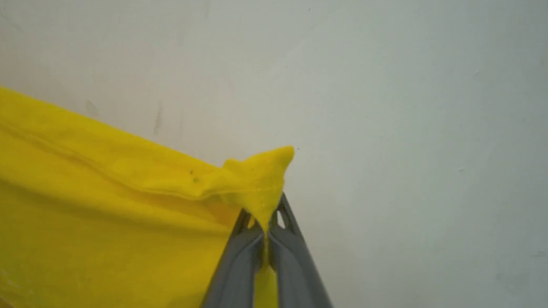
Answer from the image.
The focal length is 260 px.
Calculate the distance from the spot at pixel (x=409, y=185) to the spot at pixel (x=438, y=171). Report lengths in inches. 1.1 inches
Calculate the distance from the spot at pixel (x=498, y=50) to the spot at pixel (x=211, y=98). Report lengths in inches. 9.5 inches
Calculate the distance from the spot at pixel (x=311, y=124) to the spot at pixel (x=413, y=53). Report lengths in inches. 4.0 inches
Depth estimate for the spot at pixel (x=409, y=185), please. Report lengths in inches. 9.0 inches
From this vantage point, how far off is the spot at pixel (x=438, y=171), in inches? 8.9 inches
How far away from the viewer does the spot at pixel (x=211, y=98) sit, in inches? 9.5 inches
Depth reading at the spot at pixel (x=498, y=50), in inches? 8.2 inches
The spot at pixel (x=365, y=60) — depth, in inches? 8.8 inches
